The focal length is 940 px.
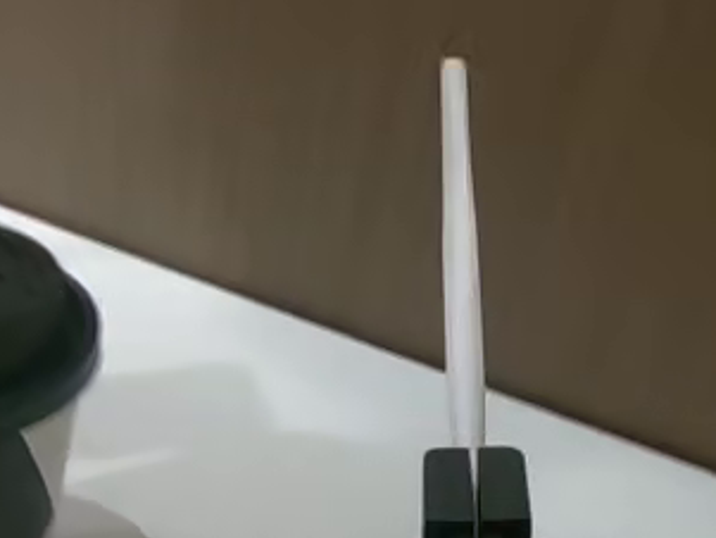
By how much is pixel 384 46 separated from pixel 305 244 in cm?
9.9

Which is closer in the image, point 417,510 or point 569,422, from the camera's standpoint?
point 417,510

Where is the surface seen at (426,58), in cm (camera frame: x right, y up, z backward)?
(2.9, 8.6, -39.0)

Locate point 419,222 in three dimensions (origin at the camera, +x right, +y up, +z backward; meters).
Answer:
(0.028, 0.020, -0.414)

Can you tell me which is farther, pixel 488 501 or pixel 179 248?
pixel 179 248

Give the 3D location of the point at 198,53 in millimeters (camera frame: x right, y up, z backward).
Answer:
(-71, 96, -432)

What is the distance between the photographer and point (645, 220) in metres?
0.374

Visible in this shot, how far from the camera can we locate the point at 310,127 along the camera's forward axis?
42.1 centimetres

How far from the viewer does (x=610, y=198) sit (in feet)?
1.239

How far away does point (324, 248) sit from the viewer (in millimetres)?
438

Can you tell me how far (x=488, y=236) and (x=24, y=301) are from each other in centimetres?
22.3

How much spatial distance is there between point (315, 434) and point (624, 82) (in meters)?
0.185

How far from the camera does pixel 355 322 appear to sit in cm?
44.4

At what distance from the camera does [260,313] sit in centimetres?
45.7

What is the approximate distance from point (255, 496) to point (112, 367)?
0.317 feet

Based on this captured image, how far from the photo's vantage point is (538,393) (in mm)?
418

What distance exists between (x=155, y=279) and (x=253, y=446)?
0.135 meters

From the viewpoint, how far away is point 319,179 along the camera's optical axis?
1.403 feet

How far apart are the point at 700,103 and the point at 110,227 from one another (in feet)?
0.951

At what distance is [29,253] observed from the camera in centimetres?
24.8

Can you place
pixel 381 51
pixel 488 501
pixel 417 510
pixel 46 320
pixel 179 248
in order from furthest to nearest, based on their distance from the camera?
pixel 179 248 → pixel 381 51 → pixel 417 510 → pixel 46 320 → pixel 488 501

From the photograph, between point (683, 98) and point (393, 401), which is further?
point (393, 401)

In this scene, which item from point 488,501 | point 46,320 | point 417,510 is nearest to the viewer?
point 488,501
